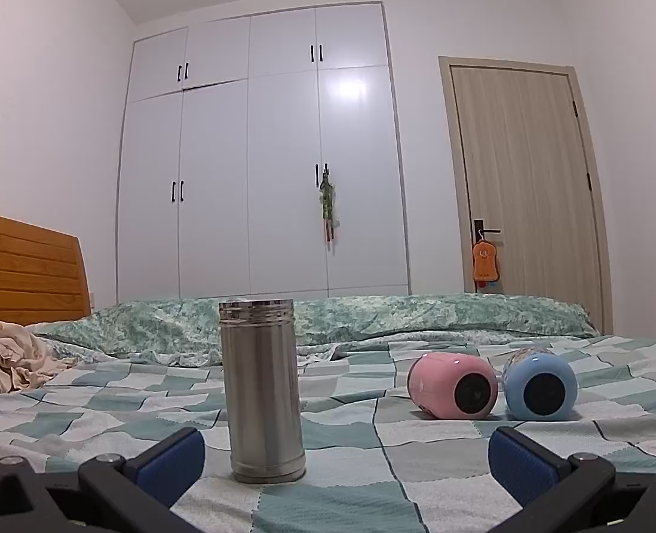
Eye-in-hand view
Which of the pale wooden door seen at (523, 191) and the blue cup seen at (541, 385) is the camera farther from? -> pale wooden door
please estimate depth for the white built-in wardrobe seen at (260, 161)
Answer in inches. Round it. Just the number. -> 101
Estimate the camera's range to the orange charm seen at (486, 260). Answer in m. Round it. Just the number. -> 2.34
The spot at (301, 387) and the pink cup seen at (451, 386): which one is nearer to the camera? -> pink cup seen at (451, 386)
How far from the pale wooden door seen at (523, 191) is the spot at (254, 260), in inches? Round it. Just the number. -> 63
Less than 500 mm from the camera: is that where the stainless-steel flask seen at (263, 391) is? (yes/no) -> yes
